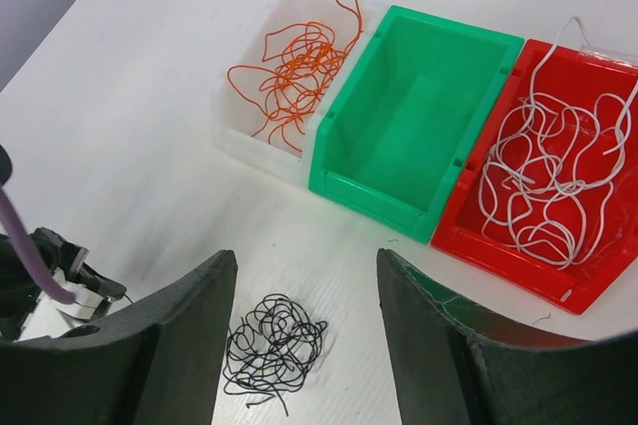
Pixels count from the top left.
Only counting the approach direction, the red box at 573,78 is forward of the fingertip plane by 19.7 centimeters.
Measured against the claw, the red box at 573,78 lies right.
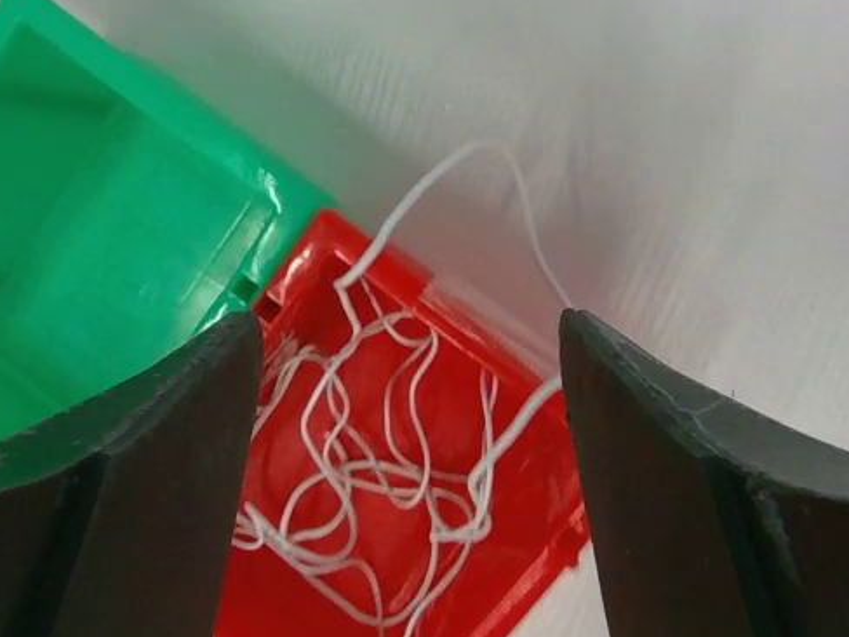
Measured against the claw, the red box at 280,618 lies left.
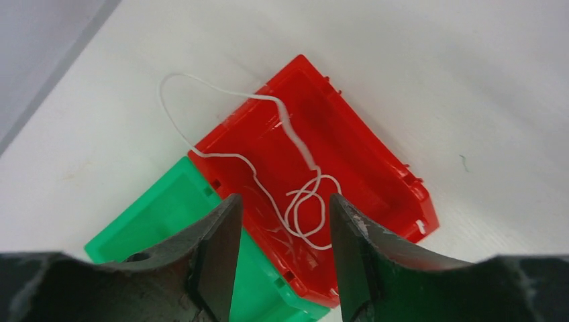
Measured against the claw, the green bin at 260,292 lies left.
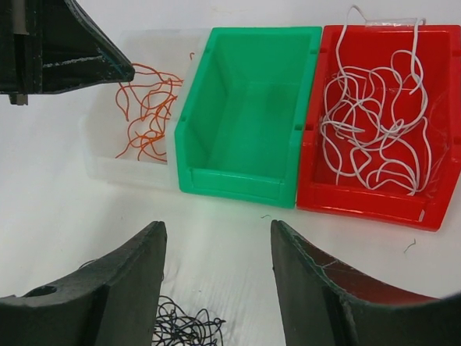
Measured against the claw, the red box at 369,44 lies right.
